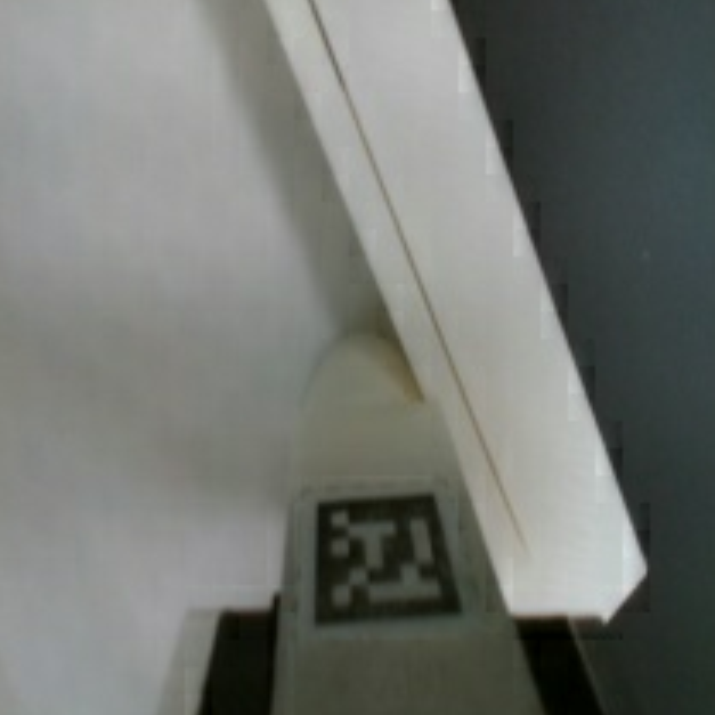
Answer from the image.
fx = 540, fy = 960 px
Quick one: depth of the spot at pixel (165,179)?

13.0 cm.

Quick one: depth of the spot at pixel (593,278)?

13.9 cm.

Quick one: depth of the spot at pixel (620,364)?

14.3 cm.

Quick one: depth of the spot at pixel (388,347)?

13.4 cm.

